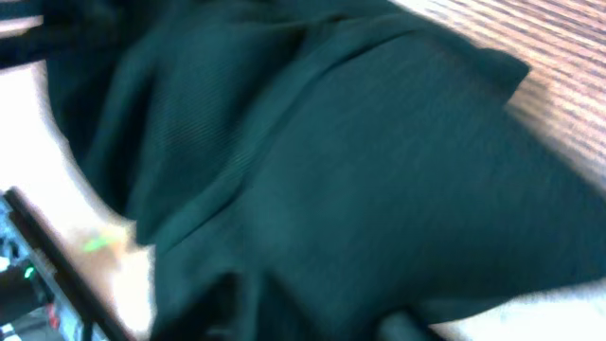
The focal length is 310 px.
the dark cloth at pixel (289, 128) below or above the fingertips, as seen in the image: above
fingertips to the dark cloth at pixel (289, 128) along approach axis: 2 in
